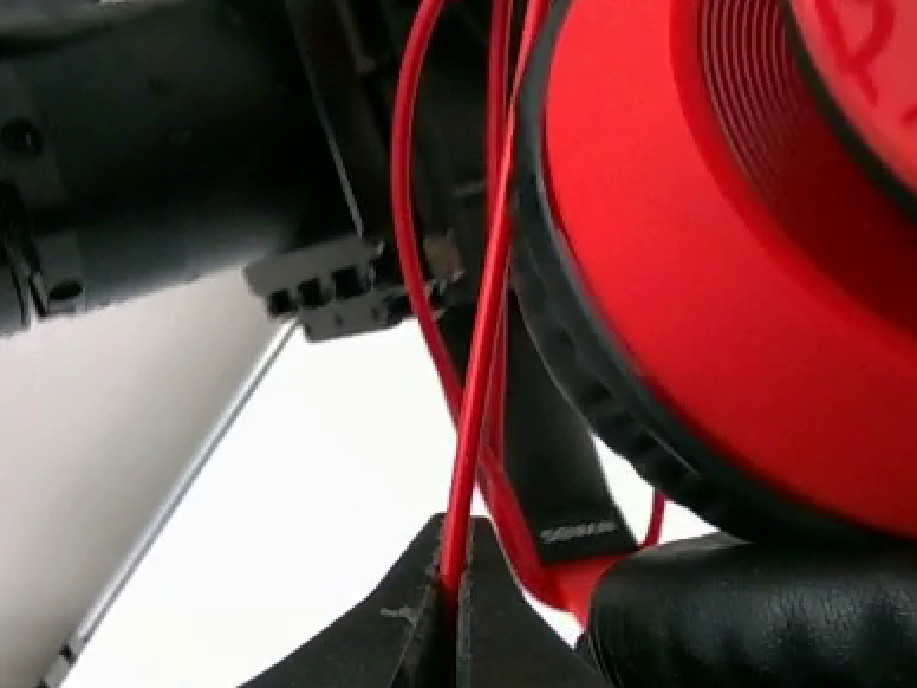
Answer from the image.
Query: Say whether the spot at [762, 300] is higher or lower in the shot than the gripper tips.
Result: Higher.
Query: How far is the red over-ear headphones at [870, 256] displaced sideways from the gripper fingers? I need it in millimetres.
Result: Right: 44 mm.
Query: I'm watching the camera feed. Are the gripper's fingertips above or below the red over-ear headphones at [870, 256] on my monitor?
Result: Below.
